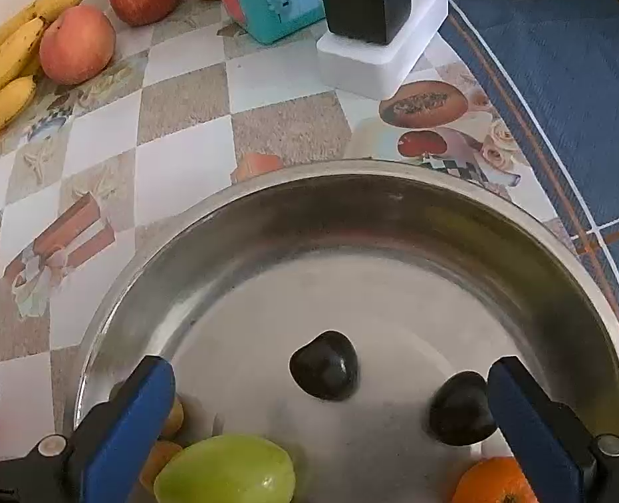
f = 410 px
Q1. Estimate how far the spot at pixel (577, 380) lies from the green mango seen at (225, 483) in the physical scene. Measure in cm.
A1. 13.9 centimeters

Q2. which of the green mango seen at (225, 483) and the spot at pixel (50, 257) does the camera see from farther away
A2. the spot at pixel (50, 257)

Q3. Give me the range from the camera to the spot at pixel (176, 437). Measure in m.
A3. 0.167 meters

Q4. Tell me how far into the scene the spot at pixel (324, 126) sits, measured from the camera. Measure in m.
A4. 0.224 meters

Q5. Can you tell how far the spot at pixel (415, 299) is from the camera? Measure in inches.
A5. 6.8 inches

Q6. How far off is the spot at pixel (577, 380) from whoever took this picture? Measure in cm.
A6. 13.1 centimeters

